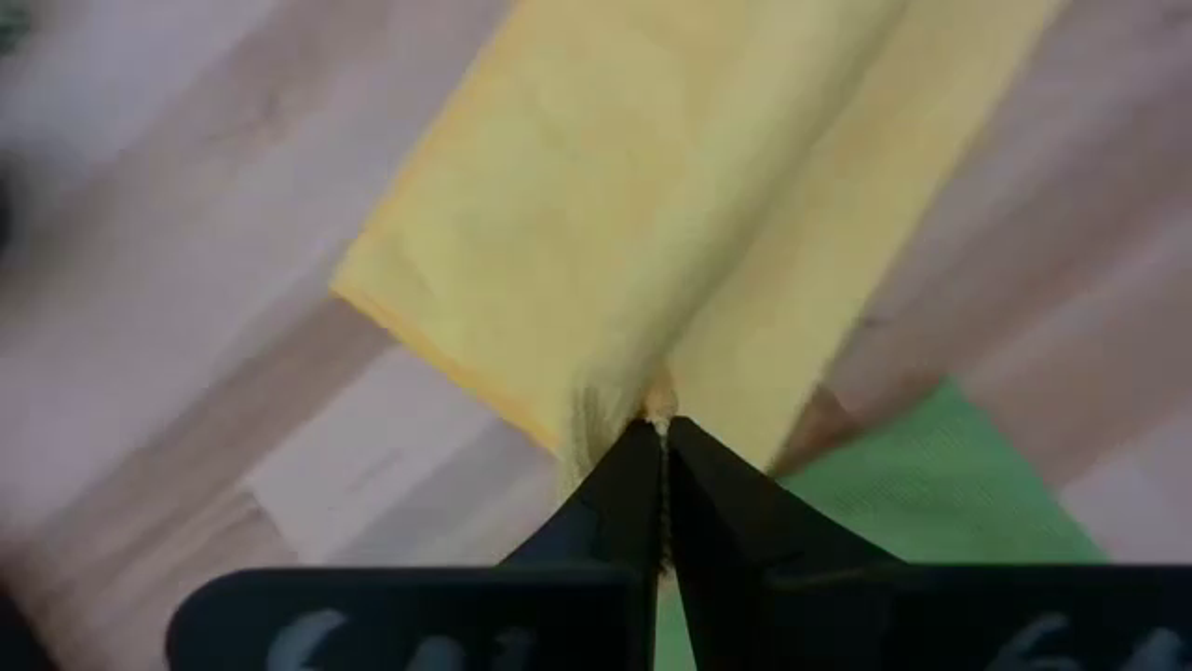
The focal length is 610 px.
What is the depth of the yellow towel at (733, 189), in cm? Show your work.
True size ≈ 15.0 cm
Opposite edges: (493, 37), (877, 281)
Size in pixels = √((877 − 493)² + (281 − 37)²) = 455 px
Depth = focal length × true size ÷ size in pixels = 610 × 15.0 ÷ 455 = 20.1 cm
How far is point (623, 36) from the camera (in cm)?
19.6
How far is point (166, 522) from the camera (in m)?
0.227
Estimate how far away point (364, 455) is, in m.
0.217
